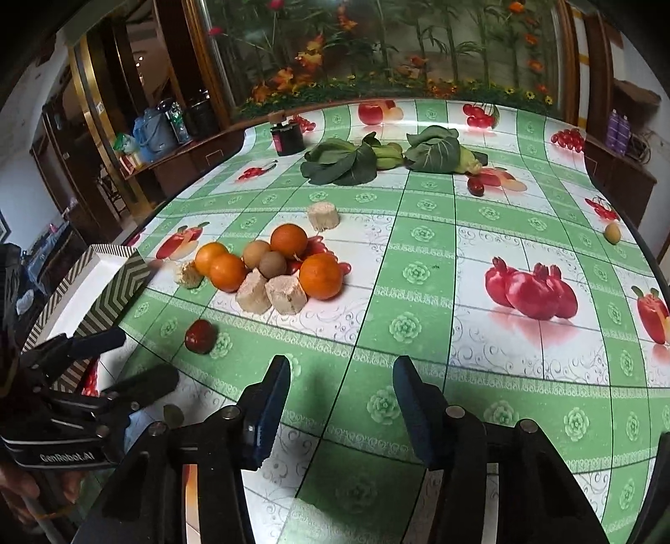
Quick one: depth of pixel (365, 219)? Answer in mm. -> 246 millimeters
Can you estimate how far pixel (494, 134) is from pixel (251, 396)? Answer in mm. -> 527 millimeters
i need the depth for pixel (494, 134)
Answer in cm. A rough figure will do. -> 34 centimeters
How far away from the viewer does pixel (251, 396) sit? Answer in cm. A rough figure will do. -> 8 centimeters
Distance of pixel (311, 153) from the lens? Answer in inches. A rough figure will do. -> 12 inches
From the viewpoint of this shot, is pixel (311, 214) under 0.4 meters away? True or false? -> True
